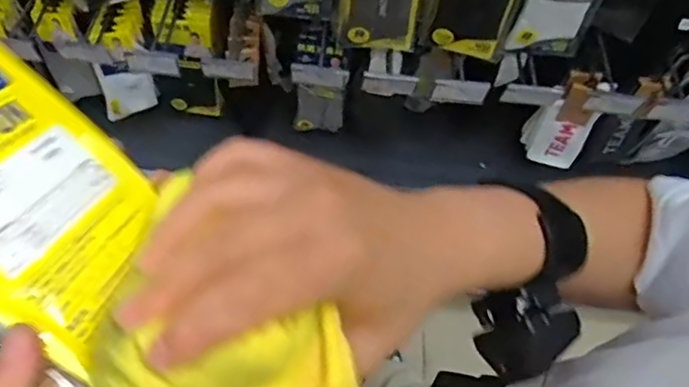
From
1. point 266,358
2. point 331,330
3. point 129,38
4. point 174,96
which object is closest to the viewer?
point 266,358

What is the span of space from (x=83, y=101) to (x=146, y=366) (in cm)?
103.5

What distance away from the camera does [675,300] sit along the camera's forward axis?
1.090 feet

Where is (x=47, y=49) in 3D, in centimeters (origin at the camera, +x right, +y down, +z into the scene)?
(-53.7, -25.9, 103.8)

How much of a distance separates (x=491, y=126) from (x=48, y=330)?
1.052 meters

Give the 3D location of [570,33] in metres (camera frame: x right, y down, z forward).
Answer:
(0.324, -0.233, 0.879)

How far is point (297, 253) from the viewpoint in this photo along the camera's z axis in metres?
0.208

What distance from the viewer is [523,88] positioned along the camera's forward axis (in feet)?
2.861

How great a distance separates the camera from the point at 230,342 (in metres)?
0.191

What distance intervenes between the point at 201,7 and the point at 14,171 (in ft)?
2.619

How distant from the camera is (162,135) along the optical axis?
3.761 feet

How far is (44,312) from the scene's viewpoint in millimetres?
214

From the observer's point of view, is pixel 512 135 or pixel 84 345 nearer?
pixel 84 345

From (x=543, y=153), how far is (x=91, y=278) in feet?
3.308

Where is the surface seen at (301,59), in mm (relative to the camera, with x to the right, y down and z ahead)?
(-76, -228, 1004)

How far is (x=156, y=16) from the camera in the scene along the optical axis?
0.991m

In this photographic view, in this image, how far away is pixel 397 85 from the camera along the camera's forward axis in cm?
89.6

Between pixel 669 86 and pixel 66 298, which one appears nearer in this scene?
pixel 66 298

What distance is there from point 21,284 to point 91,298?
2.7 cm

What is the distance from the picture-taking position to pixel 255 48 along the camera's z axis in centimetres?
97.0

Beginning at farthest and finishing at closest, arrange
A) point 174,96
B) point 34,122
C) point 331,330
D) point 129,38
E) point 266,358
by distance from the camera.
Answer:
point 174,96, point 129,38, point 34,122, point 331,330, point 266,358

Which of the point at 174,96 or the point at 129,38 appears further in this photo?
the point at 174,96

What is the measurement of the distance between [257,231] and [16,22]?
3.187ft
